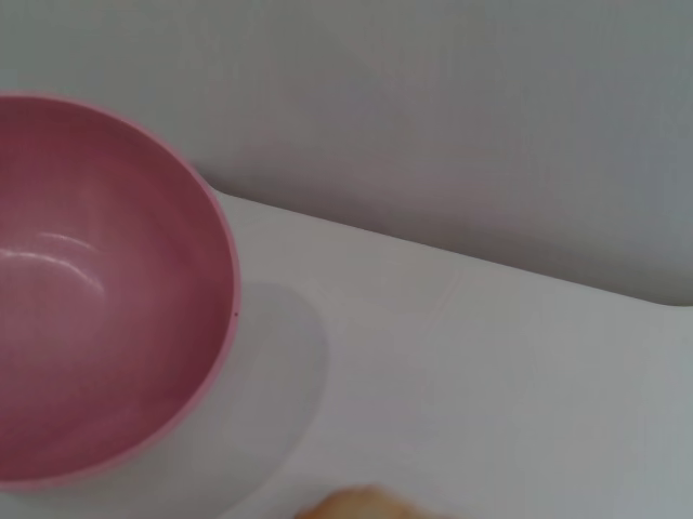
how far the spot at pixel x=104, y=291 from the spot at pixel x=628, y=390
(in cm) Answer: 28.5 cm.
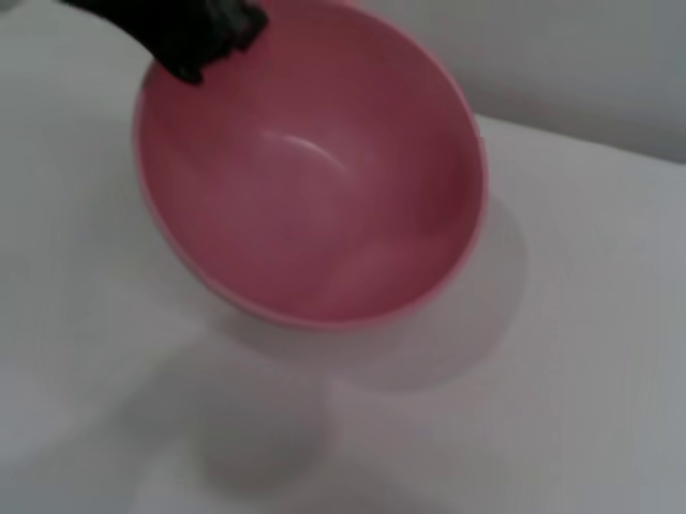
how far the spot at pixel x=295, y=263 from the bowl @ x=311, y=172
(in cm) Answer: 6.0 cm.
